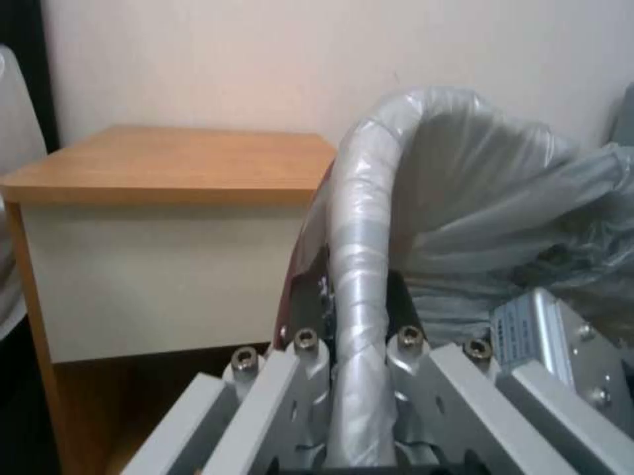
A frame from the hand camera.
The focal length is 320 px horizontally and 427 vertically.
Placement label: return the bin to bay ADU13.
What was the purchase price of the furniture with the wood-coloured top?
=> The photo cannot show this
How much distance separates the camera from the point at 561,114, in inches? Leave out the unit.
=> 33.0
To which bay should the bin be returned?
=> ADU13
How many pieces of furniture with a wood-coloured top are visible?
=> One
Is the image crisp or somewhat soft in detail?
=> Somewhat soft
